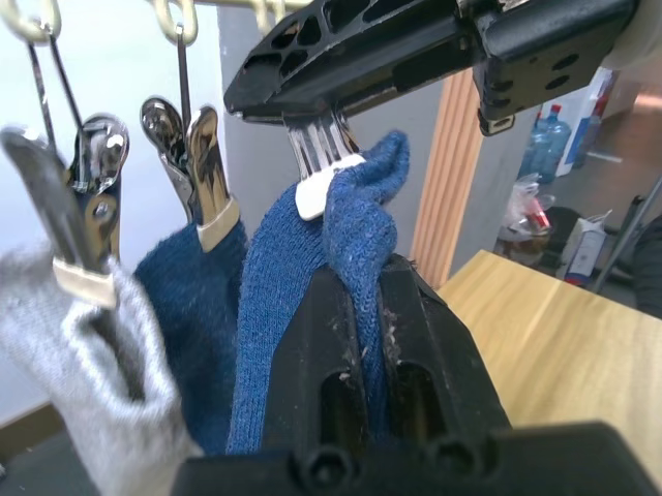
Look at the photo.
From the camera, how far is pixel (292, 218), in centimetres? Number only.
10.0

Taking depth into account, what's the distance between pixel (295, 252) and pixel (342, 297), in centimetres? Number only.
1.8

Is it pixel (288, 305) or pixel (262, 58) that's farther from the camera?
pixel (262, 58)

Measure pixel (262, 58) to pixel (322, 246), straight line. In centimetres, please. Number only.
5.8

